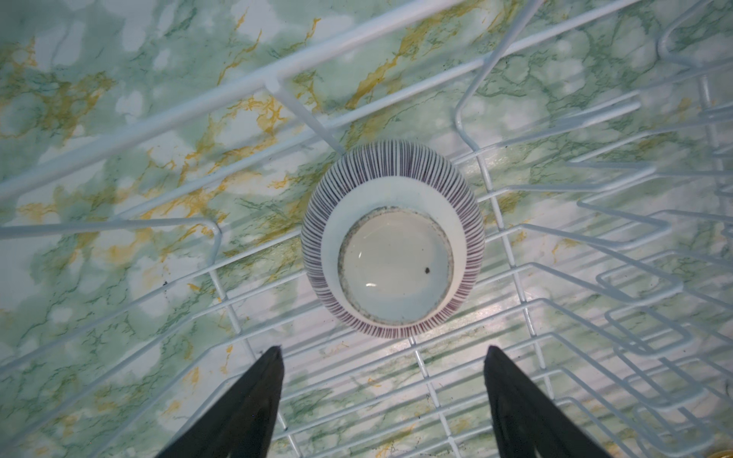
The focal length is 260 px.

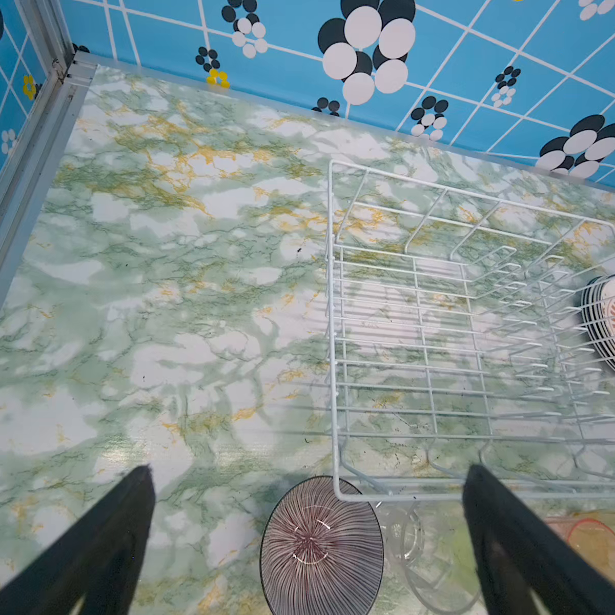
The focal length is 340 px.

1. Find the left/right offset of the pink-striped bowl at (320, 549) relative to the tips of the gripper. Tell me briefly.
0.6 in to the right or so.
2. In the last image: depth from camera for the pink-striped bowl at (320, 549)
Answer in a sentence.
It's about 13.6 in away.
